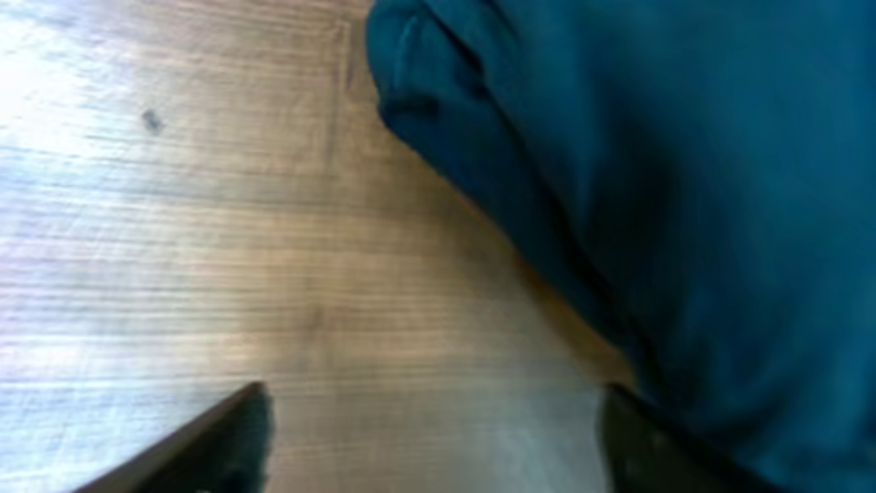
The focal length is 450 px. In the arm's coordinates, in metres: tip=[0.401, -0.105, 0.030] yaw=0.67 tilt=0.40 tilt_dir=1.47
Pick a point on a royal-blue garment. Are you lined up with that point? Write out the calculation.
Royal-blue garment: at (649, 128)
Going straight down, the gripper lands at: (397, 337)
Gap right in the image ≈ 0.065 m
Gap up in the image ≈ 0.061 m
Image right, in the arm's axes = (cos(yaw), sin(yaw)) = (cos(0.67), sin(0.67)) = (0.784, 0.621)
Image up, in the arm's axes = (-sin(yaw), cos(yaw)) = (-0.621, 0.784)
Move = gap right × image right + gap up × image up = 0.065 × (0.784, 0.621) + 0.061 × (-0.621, 0.784) = (0.013, 0.088) m
Target = tip + move = (0.401, -0.105) + (0.013, 0.088) = (0.414, -0.017) m
Length of the move = √(0.013² + 0.088²) = 0.089 m
Lined up (within 0.02 m)? 0.089 ≥ 0.02, so no
